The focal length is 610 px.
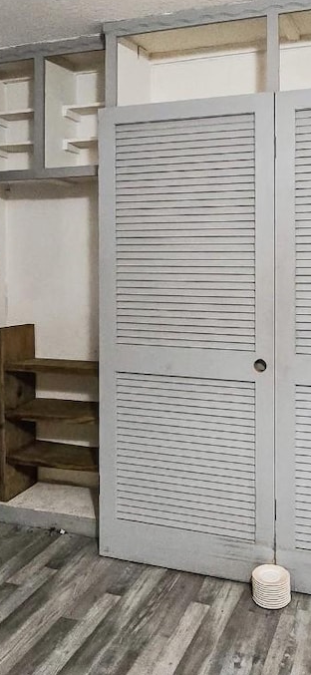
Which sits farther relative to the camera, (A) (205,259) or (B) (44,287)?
(B) (44,287)

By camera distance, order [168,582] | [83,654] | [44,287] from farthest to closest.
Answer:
1. [44,287]
2. [168,582]
3. [83,654]

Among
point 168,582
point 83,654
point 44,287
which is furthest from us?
point 44,287

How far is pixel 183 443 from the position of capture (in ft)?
8.87

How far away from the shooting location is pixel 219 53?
2668 mm

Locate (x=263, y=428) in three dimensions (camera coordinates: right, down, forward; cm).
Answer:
(45, 36, 254)

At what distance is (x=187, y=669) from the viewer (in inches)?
84.8

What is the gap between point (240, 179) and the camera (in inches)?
96.3

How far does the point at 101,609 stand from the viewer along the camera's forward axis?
8.27ft

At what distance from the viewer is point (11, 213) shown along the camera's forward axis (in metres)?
3.49

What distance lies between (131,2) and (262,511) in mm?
2171

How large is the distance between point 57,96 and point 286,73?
3.90 ft

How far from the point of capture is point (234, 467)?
103 inches

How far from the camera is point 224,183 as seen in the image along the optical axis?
248cm

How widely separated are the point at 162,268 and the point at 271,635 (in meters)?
1.45

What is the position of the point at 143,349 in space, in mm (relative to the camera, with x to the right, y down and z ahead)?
(-49, 40, 2736)

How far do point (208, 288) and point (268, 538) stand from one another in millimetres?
1050

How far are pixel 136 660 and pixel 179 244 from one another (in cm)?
153

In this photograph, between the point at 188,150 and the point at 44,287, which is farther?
the point at 44,287

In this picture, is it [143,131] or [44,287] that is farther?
[44,287]

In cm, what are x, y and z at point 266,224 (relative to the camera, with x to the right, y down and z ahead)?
(45, -46, 243)

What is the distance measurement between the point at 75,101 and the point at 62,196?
1.69 ft

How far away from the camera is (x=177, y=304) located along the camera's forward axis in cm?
264
